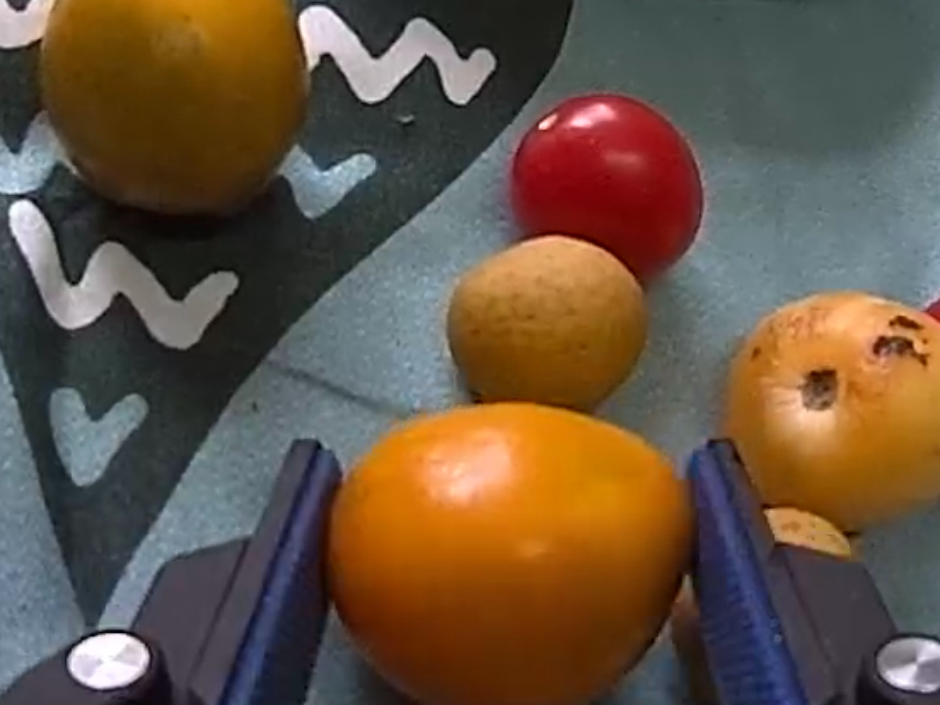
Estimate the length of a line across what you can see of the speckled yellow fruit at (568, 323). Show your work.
True span ≈ 2.7 cm
Endpoints: (449, 311), (644, 331)
Span in the image = √((644 − 449)² + (331 − 311)²) = 196 px
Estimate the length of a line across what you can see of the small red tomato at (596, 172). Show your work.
True span ≈ 3.0 cm
Endpoints: (519, 144), (701, 212)
Span in the image = √((701 − 519)² + (212 − 144)²) = 194 px
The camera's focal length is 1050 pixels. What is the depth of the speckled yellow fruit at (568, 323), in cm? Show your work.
Depth = focal length × true span / span in the image = 1050 × 2.7 / 196 = 14.5 cm
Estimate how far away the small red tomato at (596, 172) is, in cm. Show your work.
Depth = focal length × true span / span in the image = 1050 × 3.0 / 194 = 16.2 cm
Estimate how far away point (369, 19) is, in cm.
17.9
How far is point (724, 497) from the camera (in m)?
0.108
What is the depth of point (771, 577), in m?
0.092
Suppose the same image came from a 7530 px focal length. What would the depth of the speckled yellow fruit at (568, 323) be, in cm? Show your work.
Depth = focal length × true span / span in the image = 7530 × 2.7 / 196 = 103.7 cm
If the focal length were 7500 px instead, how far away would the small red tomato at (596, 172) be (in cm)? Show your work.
Depth = focal length × true span / span in the image = 7500 × 3.0 / 194 = 116.0 cm
